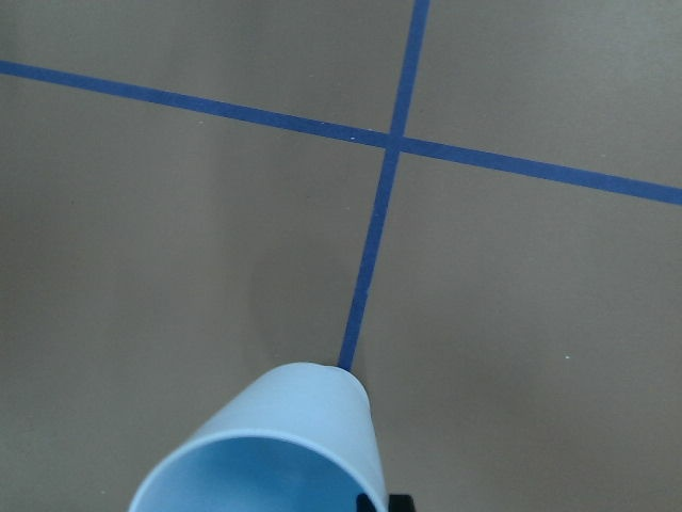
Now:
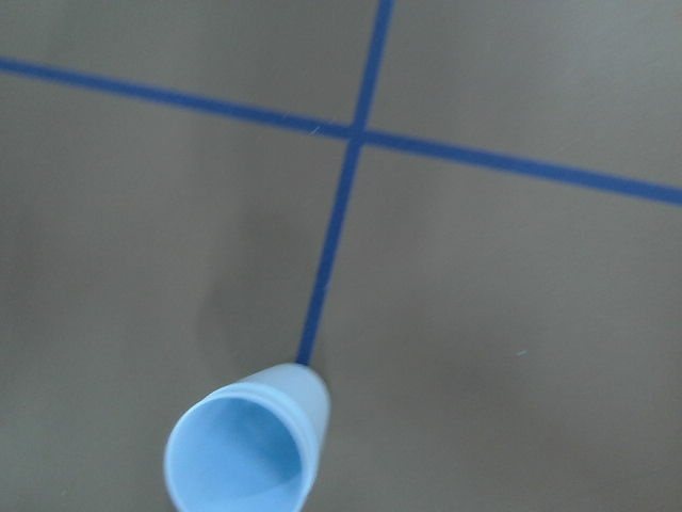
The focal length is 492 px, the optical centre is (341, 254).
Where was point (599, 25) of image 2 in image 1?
out of view
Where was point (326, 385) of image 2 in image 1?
[364, 390]
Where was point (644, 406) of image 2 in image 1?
out of view
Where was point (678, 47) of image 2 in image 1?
out of view
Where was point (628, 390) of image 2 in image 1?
out of view
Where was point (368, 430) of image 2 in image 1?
[409, 433]
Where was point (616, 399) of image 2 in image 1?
out of view
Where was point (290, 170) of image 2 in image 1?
[328, 177]
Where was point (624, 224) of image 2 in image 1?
out of view
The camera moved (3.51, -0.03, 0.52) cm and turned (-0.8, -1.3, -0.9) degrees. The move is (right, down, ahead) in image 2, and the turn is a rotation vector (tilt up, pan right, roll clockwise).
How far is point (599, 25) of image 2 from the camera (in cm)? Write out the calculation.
Same point in image 1: out of view, so can't triangulate
Estimated depth ~ 30.7 cm
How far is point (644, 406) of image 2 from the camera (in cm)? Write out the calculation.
Same point in image 1: out of view, so can't triangulate
Estimated depth ~ 31.2 cm
